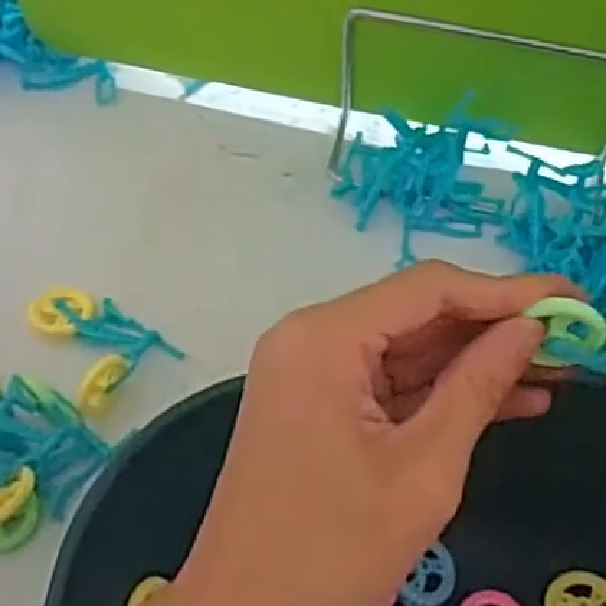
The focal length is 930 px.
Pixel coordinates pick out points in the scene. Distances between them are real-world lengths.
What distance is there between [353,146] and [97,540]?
0.269m

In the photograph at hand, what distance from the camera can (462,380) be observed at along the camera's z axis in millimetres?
258

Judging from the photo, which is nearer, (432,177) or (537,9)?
(432,177)

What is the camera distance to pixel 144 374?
1.445 ft

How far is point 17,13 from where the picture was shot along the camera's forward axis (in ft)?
1.765

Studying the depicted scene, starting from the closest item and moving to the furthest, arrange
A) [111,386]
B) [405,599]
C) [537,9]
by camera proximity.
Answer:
[405,599], [111,386], [537,9]

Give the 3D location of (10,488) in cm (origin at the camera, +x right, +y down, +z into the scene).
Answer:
(-12.0, 7.6, 40.0)

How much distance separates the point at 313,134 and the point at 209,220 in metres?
0.079

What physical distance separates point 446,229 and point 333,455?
267 mm

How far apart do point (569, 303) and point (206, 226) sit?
26.3 cm

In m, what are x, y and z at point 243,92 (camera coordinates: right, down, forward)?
(-0.035, -0.123, 0.539)

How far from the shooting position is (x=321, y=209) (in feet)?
1.617

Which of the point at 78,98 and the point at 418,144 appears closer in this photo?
the point at 418,144

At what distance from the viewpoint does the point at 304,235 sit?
0.487 m

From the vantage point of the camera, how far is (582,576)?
38.7 centimetres

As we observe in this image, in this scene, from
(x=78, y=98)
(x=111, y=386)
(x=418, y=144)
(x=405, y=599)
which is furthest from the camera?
(x=78, y=98)

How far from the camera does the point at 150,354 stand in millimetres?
446

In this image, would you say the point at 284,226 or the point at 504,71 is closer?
the point at 284,226

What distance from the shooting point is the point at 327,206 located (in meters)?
0.494

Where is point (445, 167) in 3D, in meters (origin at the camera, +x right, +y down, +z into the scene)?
(0.075, -0.071, 0.480)

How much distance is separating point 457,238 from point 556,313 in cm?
22.0

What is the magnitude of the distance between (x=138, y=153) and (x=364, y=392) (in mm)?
313

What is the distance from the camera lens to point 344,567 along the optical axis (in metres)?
0.242
